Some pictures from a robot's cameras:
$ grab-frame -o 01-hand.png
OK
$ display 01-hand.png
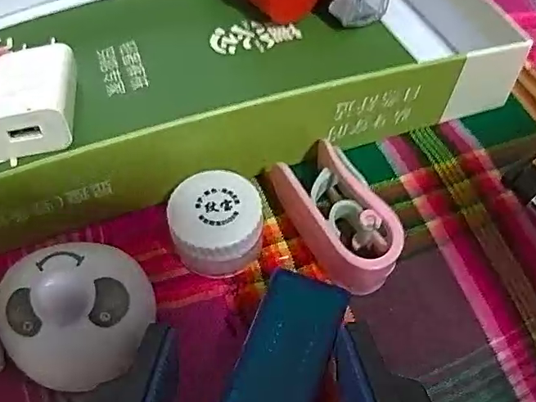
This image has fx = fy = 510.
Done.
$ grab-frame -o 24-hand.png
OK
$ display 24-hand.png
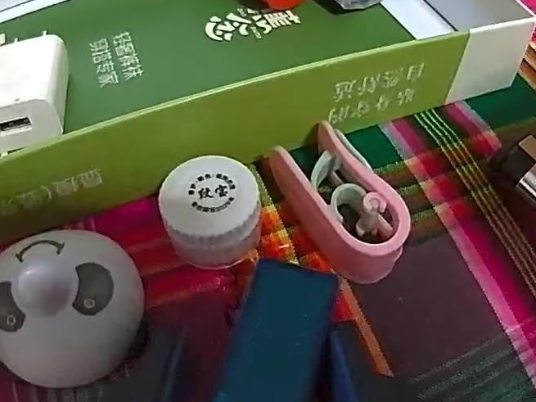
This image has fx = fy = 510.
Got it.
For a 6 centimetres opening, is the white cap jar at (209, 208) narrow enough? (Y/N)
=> Y
